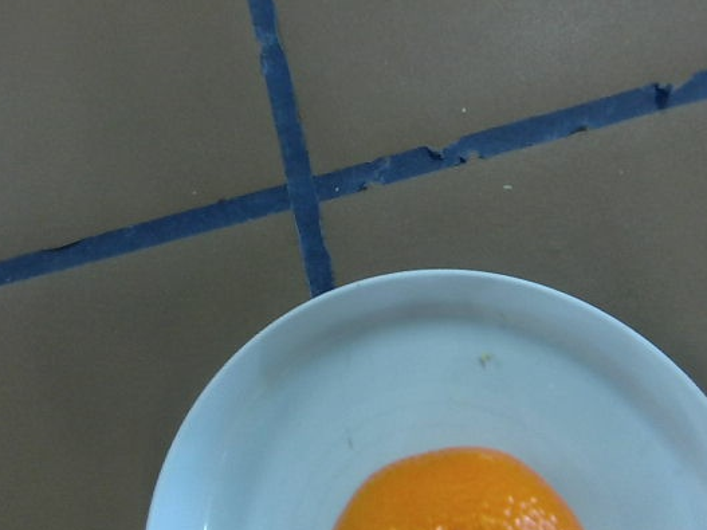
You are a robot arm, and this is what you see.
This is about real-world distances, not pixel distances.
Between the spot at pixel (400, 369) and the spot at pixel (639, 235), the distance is 9.0 centimetres.
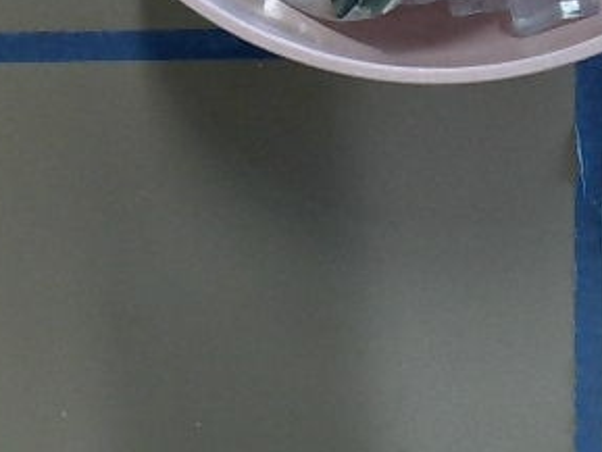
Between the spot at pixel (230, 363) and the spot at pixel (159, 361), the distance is 2.4 centimetres.
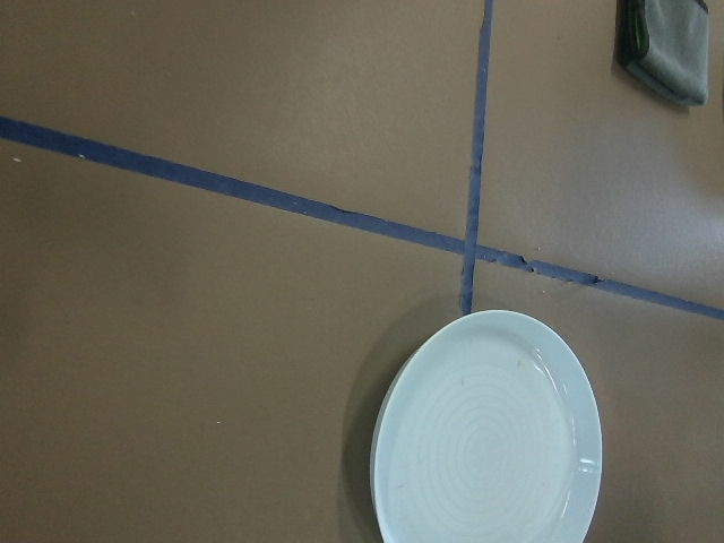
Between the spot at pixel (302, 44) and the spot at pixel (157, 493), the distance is 25.6 centimetres.
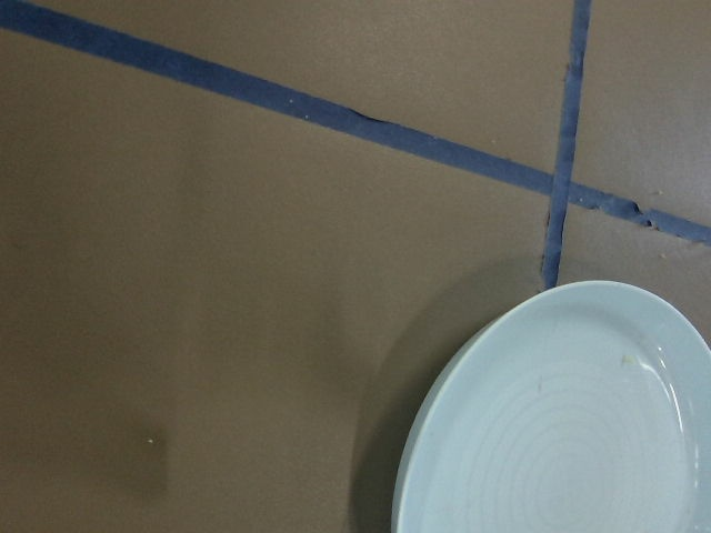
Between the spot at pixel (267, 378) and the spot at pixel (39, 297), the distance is 7.4 centimetres.
